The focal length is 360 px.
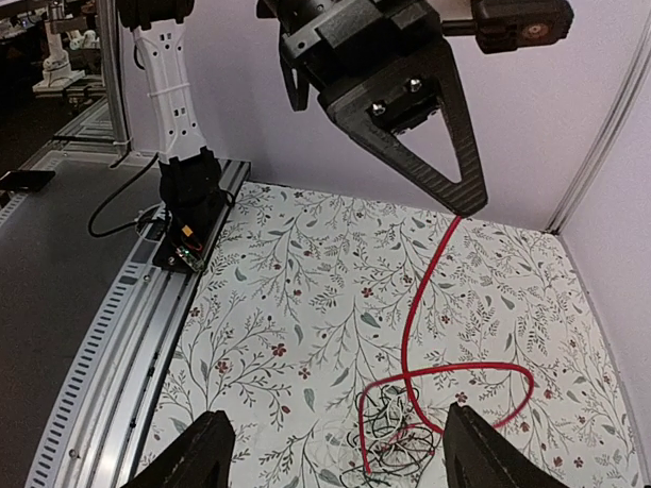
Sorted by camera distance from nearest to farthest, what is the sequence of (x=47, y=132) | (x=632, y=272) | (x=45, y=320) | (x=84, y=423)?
1. (x=84, y=423)
2. (x=45, y=320)
3. (x=632, y=272)
4. (x=47, y=132)

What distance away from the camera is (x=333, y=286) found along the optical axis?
540mm

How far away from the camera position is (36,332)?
1.297 feet

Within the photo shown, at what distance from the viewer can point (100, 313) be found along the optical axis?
1.450 ft

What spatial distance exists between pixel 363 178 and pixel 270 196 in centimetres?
20.5

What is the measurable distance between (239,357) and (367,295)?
0.21m

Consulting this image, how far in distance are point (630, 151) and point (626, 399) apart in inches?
18.46

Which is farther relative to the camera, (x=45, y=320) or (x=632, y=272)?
(x=632, y=272)

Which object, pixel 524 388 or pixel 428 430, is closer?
pixel 428 430

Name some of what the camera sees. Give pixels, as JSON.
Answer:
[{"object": "red cable", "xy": [418, 297]}]

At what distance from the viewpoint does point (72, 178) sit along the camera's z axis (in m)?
0.65

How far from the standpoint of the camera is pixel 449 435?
0.09m

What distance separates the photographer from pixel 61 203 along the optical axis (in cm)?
58.7

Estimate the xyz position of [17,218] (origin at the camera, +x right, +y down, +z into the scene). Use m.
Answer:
(-0.613, -0.050, 0.541)

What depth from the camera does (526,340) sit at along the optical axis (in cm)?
50.3

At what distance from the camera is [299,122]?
683 millimetres

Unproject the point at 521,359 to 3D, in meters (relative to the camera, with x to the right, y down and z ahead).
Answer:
(0.297, 0.176, 0.476)

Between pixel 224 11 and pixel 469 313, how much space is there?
66.0 centimetres
